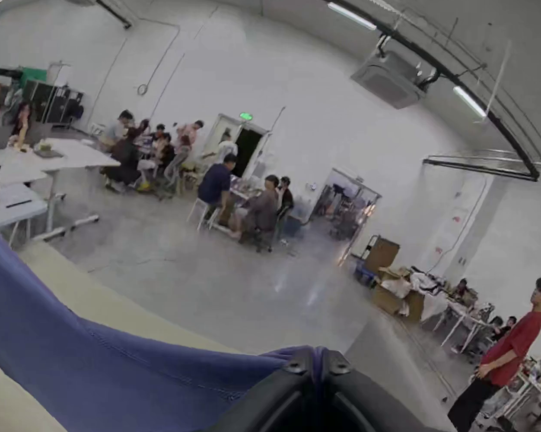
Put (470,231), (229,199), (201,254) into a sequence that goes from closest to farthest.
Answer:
(201,254)
(229,199)
(470,231)

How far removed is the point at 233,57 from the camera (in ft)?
19.968

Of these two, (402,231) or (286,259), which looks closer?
(286,259)

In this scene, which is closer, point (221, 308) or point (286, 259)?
point (221, 308)

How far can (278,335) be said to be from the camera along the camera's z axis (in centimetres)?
223.0

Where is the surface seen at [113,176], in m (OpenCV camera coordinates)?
(-2.579, -0.696, 3.542)

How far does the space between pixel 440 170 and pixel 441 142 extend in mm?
934

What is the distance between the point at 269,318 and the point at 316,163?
16.435 ft

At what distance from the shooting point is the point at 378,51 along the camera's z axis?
2689 millimetres

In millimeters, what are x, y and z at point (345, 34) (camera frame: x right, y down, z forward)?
(1628, -4665, 4985)

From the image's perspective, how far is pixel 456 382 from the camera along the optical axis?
230.3 centimetres

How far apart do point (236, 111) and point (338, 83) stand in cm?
289.0

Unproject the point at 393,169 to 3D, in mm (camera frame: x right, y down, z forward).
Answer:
(3536, -1459, 6535)

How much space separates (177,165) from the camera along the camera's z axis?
4353 millimetres

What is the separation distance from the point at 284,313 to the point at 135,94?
24.354ft

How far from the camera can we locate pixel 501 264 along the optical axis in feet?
14.612

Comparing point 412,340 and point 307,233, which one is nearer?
point 412,340

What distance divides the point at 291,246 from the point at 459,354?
14.170ft

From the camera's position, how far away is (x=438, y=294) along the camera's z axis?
364.2cm

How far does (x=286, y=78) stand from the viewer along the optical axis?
6.169 meters

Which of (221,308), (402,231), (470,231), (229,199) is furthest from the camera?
(402,231)

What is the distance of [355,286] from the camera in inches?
185.32

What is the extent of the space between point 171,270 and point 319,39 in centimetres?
692.2
